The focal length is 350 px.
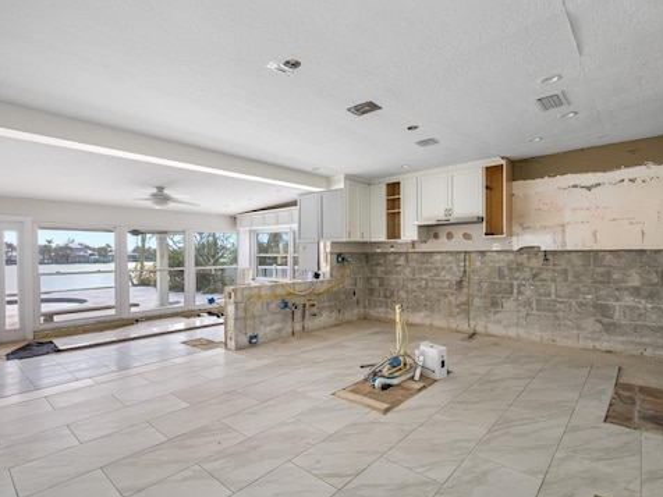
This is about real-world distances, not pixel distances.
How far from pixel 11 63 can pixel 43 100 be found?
635 millimetres

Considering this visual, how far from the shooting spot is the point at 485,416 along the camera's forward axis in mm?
2981

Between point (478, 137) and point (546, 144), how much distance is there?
1031 millimetres

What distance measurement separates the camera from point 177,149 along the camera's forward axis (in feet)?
13.7

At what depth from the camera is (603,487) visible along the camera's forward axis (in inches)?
84.3

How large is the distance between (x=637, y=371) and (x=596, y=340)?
82 cm

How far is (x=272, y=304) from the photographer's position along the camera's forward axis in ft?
17.8

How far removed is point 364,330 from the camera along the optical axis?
6.14 meters

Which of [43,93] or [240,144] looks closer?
[43,93]

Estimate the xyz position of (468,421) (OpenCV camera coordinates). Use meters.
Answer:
(1.08, 1.38, 2.90)

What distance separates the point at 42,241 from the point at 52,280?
2.39 ft

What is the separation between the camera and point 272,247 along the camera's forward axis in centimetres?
884

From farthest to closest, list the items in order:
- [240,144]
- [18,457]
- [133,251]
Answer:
[133,251] > [240,144] > [18,457]

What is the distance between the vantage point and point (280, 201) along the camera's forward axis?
27.3 ft

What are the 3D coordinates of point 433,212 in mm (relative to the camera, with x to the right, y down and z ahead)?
(1637, -586, 5889)

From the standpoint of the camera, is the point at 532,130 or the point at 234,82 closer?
the point at 234,82

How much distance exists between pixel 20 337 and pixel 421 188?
723 centimetres

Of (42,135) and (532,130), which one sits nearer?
(42,135)

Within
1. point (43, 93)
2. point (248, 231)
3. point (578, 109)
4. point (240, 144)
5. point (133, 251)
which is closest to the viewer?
point (43, 93)

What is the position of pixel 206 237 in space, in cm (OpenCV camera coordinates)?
(-318, -28, 879)

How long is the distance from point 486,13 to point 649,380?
399cm

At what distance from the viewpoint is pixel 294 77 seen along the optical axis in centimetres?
276

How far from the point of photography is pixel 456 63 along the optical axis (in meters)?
2.65
